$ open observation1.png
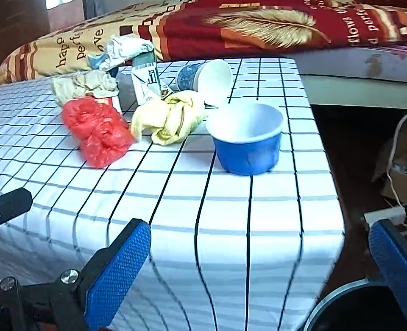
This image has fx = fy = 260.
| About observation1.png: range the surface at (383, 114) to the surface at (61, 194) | 46 in |
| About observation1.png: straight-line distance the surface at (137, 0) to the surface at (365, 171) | 86 in |
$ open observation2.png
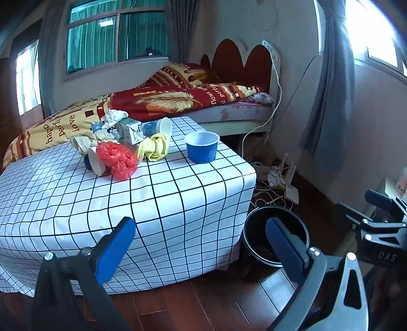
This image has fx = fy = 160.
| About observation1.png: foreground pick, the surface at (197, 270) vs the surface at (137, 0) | the surface at (197, 270) |
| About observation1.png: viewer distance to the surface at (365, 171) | 33 in |
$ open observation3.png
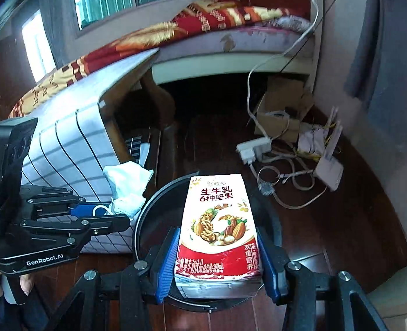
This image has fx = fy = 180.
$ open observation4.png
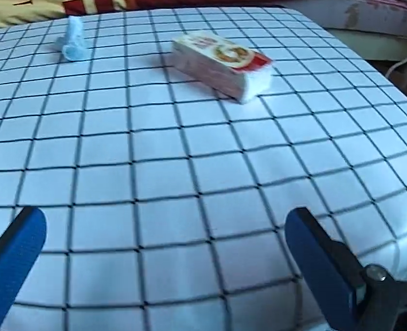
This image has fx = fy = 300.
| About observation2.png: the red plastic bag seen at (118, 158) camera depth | 12 in |
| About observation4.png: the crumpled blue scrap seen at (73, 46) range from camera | 13 in |
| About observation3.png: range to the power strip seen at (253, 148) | 26 in |
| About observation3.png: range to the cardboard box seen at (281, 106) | 33 in |
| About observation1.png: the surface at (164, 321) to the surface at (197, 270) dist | 9 in |
